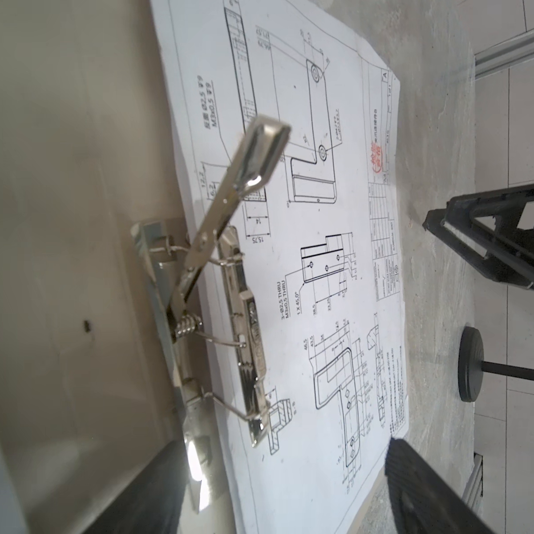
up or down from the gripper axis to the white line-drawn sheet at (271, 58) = up
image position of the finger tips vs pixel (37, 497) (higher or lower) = higher
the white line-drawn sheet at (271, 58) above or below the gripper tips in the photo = above
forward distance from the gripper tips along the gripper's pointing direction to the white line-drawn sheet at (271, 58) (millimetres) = 110
